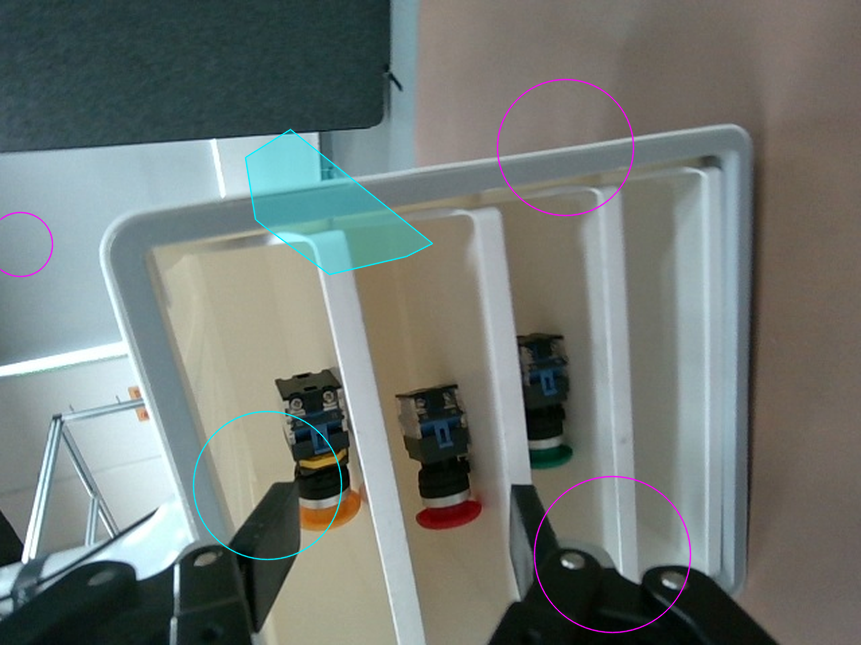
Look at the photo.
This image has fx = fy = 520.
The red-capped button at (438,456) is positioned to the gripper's right.
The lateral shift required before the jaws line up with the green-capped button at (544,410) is 76 millimeters to the right.
